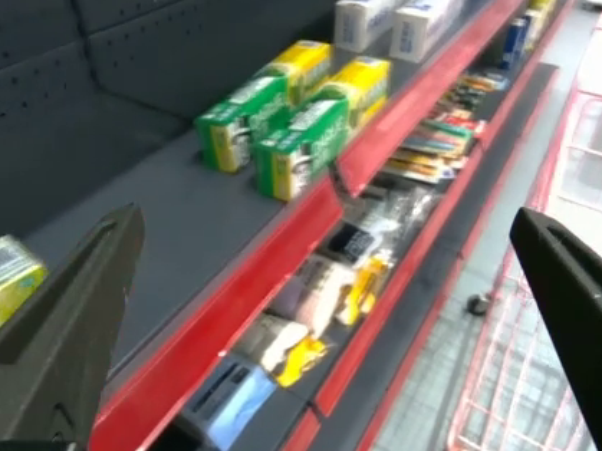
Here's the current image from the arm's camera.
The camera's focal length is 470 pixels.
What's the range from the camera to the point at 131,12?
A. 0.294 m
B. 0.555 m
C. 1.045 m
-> B. 0.555 m
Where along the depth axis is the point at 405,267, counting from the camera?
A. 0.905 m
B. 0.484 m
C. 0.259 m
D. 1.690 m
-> A. 0.905 m
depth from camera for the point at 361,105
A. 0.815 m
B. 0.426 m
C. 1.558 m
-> B. 0.426 m
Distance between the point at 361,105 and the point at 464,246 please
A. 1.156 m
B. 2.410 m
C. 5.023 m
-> A. 1.156 m
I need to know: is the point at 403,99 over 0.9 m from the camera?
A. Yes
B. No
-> B. No
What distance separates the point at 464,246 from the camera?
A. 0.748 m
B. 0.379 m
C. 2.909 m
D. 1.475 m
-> D. 1.475 m
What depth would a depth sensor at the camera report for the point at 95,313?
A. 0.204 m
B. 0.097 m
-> B. 0.097 m
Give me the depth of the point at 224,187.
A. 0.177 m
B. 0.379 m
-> B. 0.379 m
